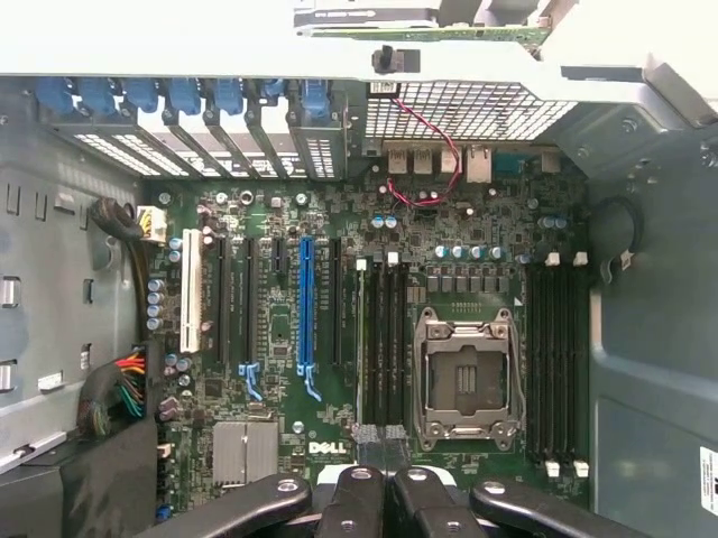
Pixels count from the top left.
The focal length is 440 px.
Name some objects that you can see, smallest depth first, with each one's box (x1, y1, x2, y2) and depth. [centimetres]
- blue plastic latch: [214, 78, 243, 115]; 20.2 cm
- blue plastic latch: [168, 78, 201, 115]; 20.2 cm
- blue plastic latch: [123, 77, 158, 113]; 20.3 cm
- blue plastic latch: [79, 77, 117, 117]; 20.4 cm
- blue plastic latch: [35, 77, 74, 114]; 20.4 cm
- blue plastic latch: [302, 80, 330, 120]; 20.5 cm
- blue plastic latch: [260, 78, 284, 99]; 20.6 cm
- blue plastic latch: [238, 362, 263, 401]; 30.4 cm
- blue plastic latch: [304, 365, 322, 402]; 30.4 cm
- white expansion slot: [180, 229, 202, 353]; 30.8 cm
- blue expansion slot: [297, 238, 322, 401]; 31.1 cm
- black memory slot: [240, 239, 259, 363]; 31.2 cm
- black memory slot: [329, 239, 343, 365]; 31.2 cm
- black memory slot: [217, 238, 232, 363]; 31.2 cm
- black memory slot: [363, 263, 381, 424]; 31.9 cm
- black memory slot: [387, 265, 408, 425]; 32.0 cm
- green motherboard: [148, 155, 589, 511]; 32.0 cm

